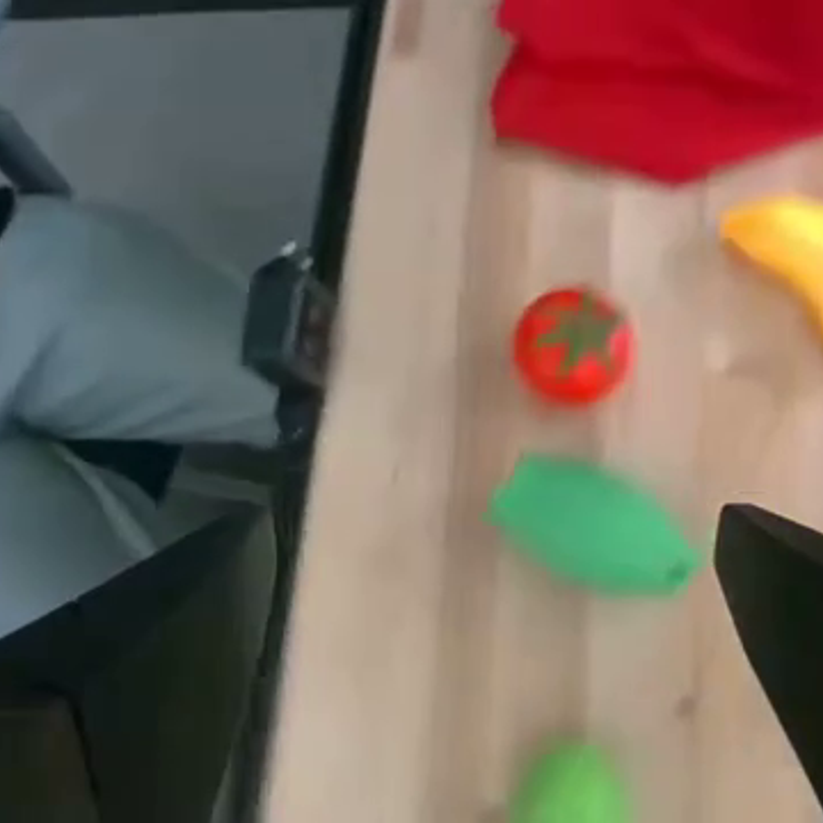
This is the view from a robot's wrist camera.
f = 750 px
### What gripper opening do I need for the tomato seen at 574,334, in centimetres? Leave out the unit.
5

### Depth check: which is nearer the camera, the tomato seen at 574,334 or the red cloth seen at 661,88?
tomato

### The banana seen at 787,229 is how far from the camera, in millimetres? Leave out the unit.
344

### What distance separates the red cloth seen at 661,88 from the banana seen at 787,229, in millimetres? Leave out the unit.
110

